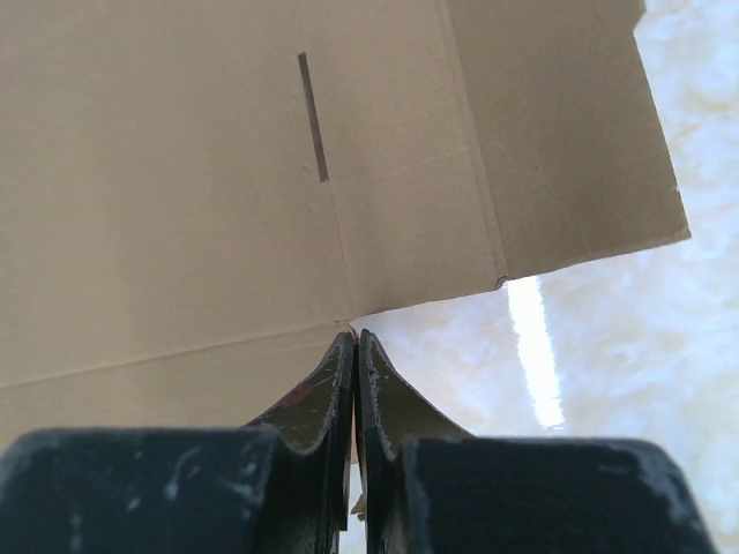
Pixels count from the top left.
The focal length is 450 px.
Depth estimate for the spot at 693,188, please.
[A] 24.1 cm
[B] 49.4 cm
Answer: [A]
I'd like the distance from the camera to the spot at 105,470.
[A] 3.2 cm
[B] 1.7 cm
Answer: [A]
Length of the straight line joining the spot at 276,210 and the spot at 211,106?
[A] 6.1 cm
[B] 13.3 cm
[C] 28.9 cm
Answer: [A]
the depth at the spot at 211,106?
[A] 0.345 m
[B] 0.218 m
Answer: [B]
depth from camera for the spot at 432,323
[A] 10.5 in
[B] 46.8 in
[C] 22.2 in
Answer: [A]
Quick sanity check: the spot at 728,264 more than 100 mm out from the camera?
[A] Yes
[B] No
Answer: [A]
